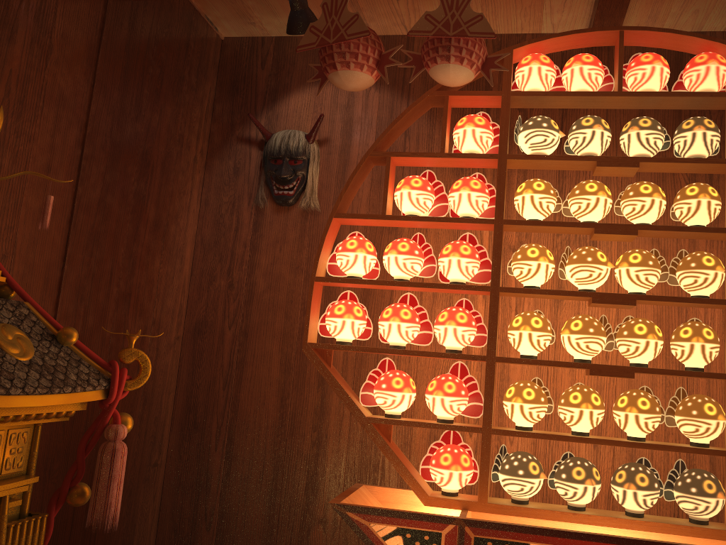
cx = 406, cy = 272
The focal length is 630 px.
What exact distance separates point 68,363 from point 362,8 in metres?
1.96

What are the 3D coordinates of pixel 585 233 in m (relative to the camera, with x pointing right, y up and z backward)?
(0.59, 0.13, -2.06)

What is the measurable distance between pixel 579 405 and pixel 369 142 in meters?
1.52

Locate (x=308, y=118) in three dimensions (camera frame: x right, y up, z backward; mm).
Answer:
(-455, 709, -2883)

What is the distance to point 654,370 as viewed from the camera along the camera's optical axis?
1.88 metres

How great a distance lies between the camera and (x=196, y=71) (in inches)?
110

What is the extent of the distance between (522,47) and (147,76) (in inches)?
56.5

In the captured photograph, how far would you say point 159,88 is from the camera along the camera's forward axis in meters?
2.52

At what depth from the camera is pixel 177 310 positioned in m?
2.75

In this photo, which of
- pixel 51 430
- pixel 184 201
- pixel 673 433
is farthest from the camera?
pixel 184 201

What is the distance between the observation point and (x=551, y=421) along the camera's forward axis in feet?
8.19

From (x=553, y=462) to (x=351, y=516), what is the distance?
0.98 m

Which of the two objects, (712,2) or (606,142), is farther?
(712,2)

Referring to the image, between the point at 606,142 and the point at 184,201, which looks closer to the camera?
the point at 606,142

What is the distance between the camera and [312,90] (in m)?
2.90

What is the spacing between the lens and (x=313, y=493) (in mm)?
2601

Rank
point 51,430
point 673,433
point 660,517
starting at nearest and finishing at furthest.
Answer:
point 660,517, point 51,430, point 673,433

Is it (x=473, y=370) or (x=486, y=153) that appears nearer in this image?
(x=486, y=153)

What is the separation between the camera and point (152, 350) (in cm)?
257

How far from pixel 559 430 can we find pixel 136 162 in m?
1.95

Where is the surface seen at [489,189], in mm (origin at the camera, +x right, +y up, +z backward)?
(285, 285, -2162)

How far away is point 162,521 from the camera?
268 centimetres

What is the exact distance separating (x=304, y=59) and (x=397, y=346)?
1.59m
